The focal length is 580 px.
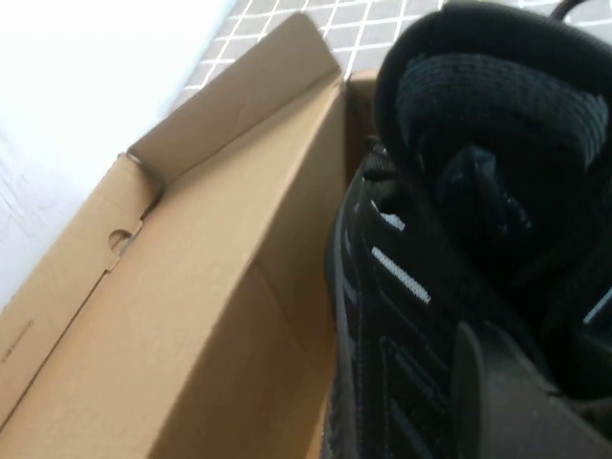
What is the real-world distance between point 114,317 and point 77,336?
4.9 cm

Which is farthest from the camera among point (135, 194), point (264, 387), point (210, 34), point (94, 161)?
point (210, 34)

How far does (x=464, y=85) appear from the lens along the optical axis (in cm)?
15.9

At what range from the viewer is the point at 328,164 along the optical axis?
30.8 centimetres

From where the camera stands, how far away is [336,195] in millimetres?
318

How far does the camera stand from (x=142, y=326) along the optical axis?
0.288 m

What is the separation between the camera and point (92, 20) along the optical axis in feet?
1.684

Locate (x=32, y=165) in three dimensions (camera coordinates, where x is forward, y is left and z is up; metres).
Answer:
(0.446, 0.206, 0.058)

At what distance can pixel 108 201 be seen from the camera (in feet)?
1.380

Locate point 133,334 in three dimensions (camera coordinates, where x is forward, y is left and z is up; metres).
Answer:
(0.290, 0.084, -0.046)

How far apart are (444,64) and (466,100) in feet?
0.045

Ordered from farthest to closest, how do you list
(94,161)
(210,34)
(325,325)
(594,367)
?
1. (210,34)
2. (94,161)
3. (325,325)
4. (594,367)

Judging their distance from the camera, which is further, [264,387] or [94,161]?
[94,161]

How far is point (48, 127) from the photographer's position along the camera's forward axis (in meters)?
0.462

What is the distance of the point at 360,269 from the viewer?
5.80 inches

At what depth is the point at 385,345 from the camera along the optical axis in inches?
5.24

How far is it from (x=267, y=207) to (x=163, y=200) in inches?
7.27

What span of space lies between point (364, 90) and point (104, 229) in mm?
215

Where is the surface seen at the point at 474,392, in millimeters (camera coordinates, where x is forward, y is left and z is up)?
(78, -23, -20)

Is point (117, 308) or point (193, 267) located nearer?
point (193, 267)

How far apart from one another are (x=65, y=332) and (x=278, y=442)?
7.61 inches

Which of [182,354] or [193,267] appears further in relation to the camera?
[193,267]

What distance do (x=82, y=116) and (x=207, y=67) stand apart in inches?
7.94
